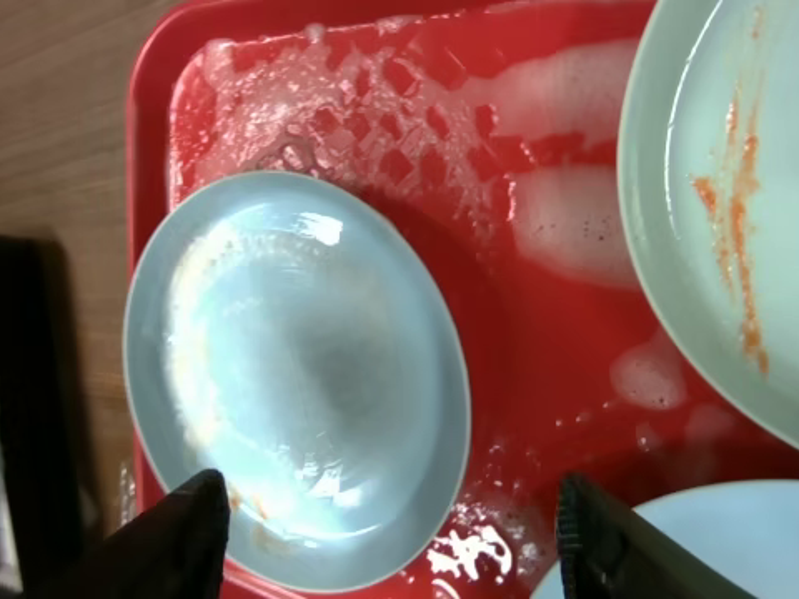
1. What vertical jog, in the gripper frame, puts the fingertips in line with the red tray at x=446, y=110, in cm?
Up: 5 centimeters.
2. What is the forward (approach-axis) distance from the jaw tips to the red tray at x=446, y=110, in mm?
143 millimeters.
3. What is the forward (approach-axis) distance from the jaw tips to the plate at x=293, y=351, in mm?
142 millimeters.
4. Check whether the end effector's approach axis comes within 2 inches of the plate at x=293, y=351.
No.
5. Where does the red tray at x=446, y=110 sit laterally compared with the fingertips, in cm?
Right: 2 centimeters.
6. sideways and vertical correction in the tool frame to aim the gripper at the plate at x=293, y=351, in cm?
Left: 5 centimeters, down: 5 centimeters.
